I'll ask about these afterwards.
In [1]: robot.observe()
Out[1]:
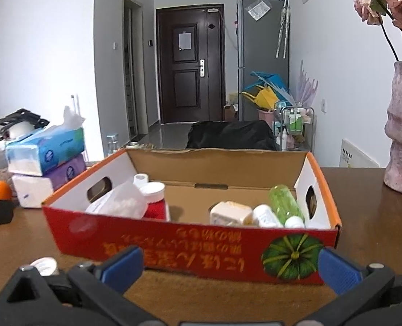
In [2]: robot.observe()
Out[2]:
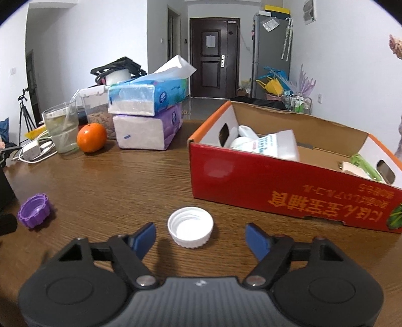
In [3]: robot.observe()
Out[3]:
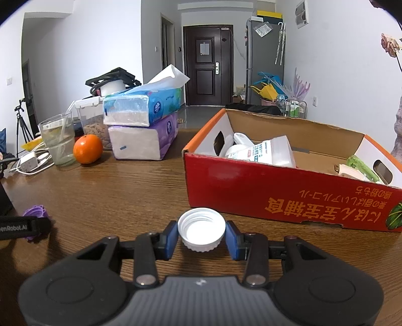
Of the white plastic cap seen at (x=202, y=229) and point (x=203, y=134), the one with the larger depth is point (x=203, y=134).
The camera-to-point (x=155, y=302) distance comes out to 0.05 m.
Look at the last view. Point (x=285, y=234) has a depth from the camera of 0.18 m.
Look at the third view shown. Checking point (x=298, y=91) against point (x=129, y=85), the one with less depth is point (x=129, y=85).
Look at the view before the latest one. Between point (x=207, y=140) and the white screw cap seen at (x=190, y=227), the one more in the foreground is the white screw cap seen at (x=190, y=227).
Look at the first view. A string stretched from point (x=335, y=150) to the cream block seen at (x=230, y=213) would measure 1.43 m.
